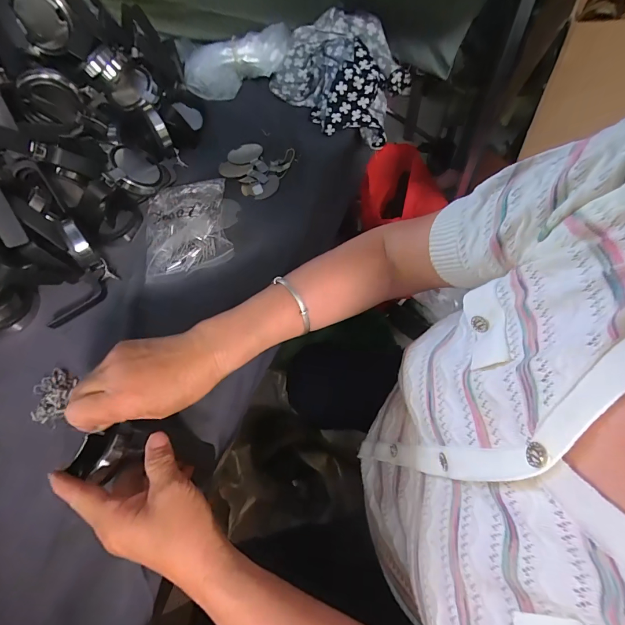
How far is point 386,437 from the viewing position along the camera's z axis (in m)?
0.369

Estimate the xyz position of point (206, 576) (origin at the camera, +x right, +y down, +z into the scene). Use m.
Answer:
(-0.074, 0.184, 0.244)

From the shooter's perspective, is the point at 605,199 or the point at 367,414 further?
the point at 367,414

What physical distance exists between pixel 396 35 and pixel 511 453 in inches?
26.57

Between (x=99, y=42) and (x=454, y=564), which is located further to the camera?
(x=99, y=42)

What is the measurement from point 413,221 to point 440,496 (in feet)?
0.806

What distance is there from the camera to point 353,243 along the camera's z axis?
0.359m

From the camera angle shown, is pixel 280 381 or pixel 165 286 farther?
pixel 280 381

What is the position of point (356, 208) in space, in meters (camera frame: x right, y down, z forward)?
(0.078, -0.184, 0.620)

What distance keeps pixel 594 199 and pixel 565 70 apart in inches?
18.46

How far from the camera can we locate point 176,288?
442mm

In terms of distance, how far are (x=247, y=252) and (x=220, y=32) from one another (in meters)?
0.588

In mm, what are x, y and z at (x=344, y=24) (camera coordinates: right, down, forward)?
(50, -446, 542)

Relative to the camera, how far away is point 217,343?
30.7 centimetres

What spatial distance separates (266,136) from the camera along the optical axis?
569 millimetres

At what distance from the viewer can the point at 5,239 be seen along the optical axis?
1.211 ft

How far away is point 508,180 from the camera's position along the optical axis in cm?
26.0

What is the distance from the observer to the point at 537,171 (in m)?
0.237

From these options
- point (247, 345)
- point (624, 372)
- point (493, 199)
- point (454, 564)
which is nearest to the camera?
point (624, 372)

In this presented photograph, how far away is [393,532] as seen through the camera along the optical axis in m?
0.328

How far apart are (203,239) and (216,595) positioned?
37.1 cm

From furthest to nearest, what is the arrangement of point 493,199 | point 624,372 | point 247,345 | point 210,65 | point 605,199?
point 210,65, point 247,345, point 493,199, point 605,199, point 624,372

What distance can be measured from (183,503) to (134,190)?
0.386 m
